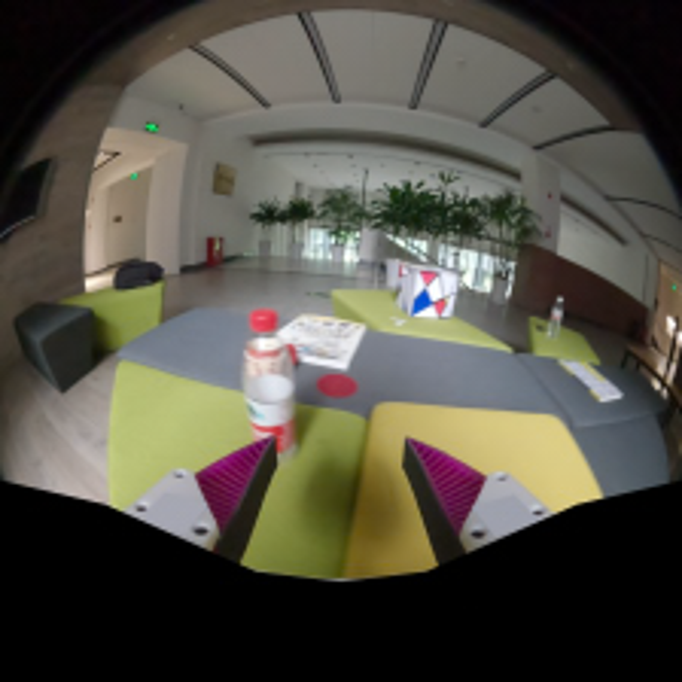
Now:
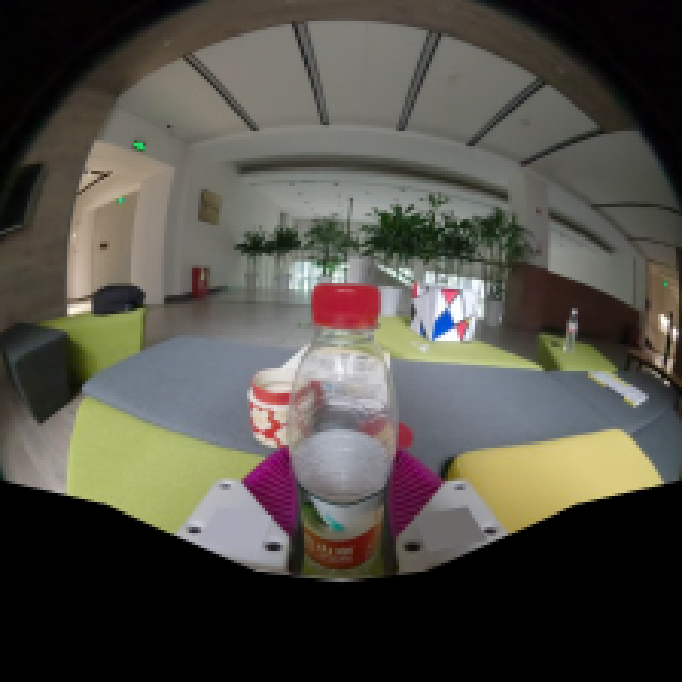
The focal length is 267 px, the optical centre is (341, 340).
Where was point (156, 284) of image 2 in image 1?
[172, 255]
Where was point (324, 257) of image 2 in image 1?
[337, 227]
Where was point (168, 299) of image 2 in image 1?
[184, 269]
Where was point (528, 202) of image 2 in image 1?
[540, 186]
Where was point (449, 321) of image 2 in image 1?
[427, 299]
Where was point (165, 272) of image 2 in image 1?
[181, 243]
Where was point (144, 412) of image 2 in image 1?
[172, 367]
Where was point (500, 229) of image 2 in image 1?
[509, 210]
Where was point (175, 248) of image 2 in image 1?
[190, 219]
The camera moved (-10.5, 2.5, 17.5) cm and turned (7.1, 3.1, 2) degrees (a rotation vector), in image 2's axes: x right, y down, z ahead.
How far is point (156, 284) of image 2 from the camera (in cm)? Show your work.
Same point in image 1: (172, 255)
Lens distortion: too large to triangulate
Depth by eye: about 372.1 cm
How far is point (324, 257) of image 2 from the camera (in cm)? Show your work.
Same point in image 1: (337, 227)
Lens distortion: too large to triangulate
Depth by eye: about 597.2 cm
